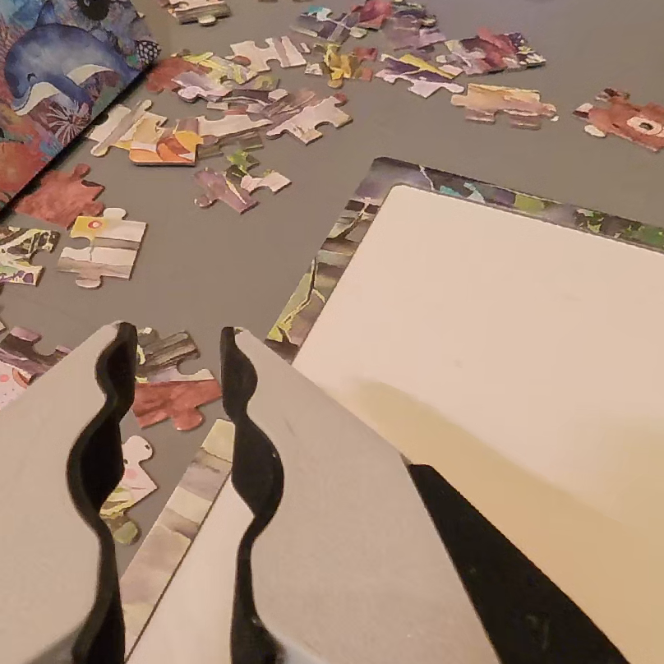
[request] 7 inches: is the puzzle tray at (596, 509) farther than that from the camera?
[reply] Yes
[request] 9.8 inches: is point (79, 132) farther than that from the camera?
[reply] Yes
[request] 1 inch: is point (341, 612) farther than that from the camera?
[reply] Yes
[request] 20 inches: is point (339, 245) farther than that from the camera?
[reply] No
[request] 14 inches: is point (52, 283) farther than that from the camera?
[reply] No
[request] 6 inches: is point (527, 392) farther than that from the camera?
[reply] Yes
